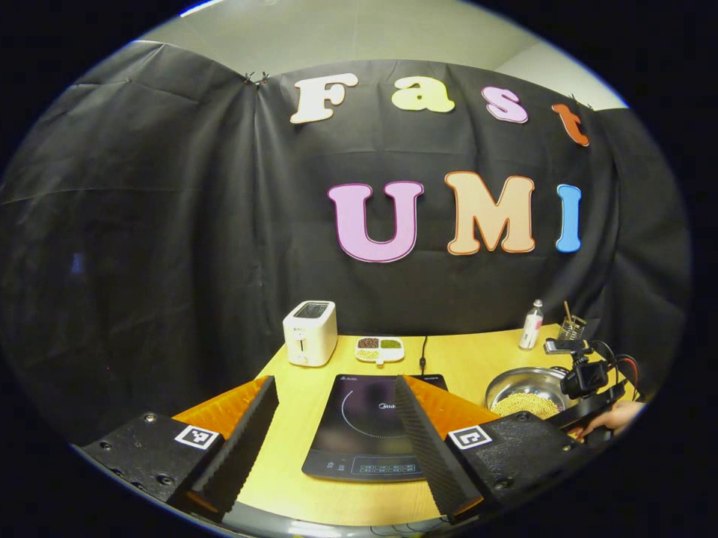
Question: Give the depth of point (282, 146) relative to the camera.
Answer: 76.0 cm.

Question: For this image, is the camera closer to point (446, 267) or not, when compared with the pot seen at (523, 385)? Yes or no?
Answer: no

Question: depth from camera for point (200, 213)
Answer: Estimated at 59.1 cm.

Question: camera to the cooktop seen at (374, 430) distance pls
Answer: Approximately 34.3 cm.

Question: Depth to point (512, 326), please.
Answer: Roughly 78.2 cm.

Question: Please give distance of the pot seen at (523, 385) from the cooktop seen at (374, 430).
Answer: Approximately 38.1 cm.

